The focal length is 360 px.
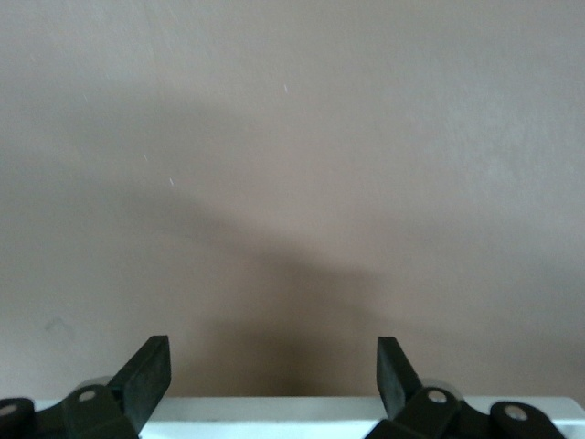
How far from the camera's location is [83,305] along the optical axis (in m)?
0.304

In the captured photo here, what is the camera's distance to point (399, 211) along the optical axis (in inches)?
10.53

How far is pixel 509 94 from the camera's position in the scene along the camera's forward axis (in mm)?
241

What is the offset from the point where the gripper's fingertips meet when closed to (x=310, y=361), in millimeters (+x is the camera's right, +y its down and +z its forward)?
(23, 58, 143)

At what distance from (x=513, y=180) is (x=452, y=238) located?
6.0cm

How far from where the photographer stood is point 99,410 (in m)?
0.098

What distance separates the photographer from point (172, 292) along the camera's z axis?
0.970 feet

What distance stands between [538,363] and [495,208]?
0.146 metres

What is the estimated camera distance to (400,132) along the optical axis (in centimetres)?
25.2

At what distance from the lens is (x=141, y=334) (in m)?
0.308

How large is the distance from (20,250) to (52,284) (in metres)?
0.038

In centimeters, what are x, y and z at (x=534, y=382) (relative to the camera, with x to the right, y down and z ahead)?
(20.6, 13.7, 30.3)

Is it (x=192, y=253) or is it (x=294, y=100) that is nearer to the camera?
(x=294, y=100)

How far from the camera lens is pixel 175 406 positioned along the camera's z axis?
0.477 ft

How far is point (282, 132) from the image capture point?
0.840ft

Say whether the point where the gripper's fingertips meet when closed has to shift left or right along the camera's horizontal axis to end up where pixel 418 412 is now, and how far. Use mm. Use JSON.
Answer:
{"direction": "right", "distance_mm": 45}

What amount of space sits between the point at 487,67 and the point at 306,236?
17.2 cm

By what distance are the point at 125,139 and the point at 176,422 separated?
20.4 centimetres

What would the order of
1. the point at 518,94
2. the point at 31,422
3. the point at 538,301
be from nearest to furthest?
the point at 31,422 → the point at 518,94 → the point at 538,301

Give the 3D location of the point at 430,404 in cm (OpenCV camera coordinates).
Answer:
(3.9, 5.3, 10.2)

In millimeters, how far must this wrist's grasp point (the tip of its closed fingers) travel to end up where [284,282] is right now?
125

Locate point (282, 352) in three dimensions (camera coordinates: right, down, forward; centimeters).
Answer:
(-1.1, 11.2, 30.6)

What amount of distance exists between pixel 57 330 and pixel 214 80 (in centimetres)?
25.7

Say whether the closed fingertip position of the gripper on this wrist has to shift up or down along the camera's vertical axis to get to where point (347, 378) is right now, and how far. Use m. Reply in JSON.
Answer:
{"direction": "down", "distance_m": 0.074}

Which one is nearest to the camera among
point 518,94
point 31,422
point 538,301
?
point 31,422

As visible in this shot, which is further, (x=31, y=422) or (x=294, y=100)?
(x=294, y=100)
